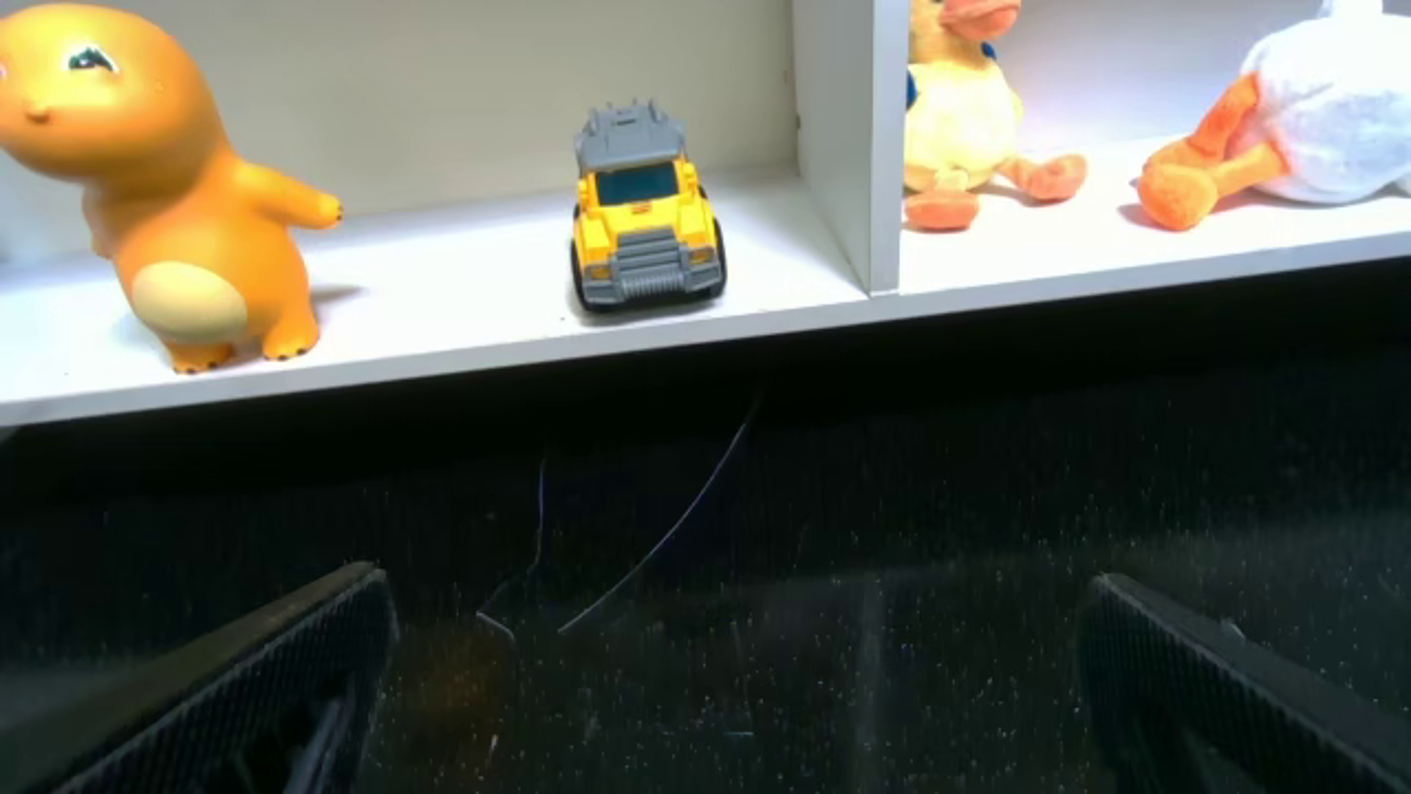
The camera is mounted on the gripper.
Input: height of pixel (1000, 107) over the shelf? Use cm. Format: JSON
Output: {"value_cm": 4.3}
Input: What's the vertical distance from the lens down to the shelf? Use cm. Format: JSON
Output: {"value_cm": 13.7}
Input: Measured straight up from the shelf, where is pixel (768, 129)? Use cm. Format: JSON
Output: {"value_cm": 1.8}
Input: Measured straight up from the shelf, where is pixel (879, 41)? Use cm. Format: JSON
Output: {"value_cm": 9.1}
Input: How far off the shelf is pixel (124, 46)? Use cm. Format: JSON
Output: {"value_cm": 12.3}
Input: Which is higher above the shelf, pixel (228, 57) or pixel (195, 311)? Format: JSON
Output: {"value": "pixel (228, 57)"}
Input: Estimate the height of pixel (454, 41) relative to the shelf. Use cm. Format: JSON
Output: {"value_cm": 9.1}
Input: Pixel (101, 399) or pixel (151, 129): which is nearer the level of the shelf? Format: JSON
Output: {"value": "pixel (101, 399)"}
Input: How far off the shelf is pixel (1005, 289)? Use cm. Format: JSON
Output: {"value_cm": 0.0}
